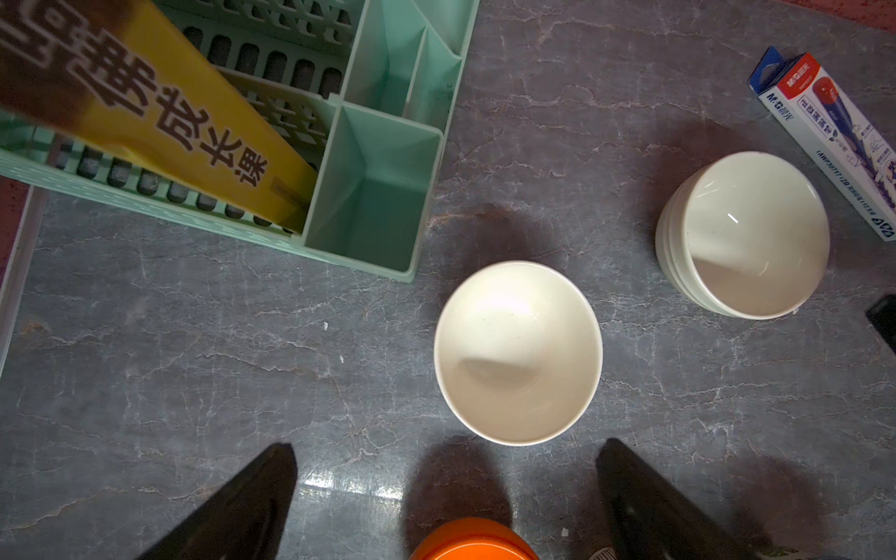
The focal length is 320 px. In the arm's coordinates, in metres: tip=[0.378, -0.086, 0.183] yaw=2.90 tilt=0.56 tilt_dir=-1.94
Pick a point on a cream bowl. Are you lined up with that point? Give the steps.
Cream bowl: pixel (518, 353)
Where the gripper would land: (429, 359)
Gap right in the picture ≈ 0.075 m
Gap up in the picture ≈ 0.005 m
Picture right, in the arm's axes = (cos(yaw), sin(yaw)) = (cos(2.90), sin(2.90)) = (-0.971, 0.239)
Picture up, in the arm's axes = (-sin(yaw), cos(yaw)) = (-0.239, -0.971)
Move = gap right × picture right + gap up × picture up = 0.075 × (-0.971, 0.239) + 0.005 × (-0.239, -0.971) = (-0.074, 0.013) m
New position = tip + move = (0.378, -0.086) + (-0.074, 0.013) = (0.304, -0.073) m
Distance to move = √((-0.074)² + 0.013²) = 0.075 m
Lined up (within 0.02 m)? 0.075 ≥ 0.02, so no
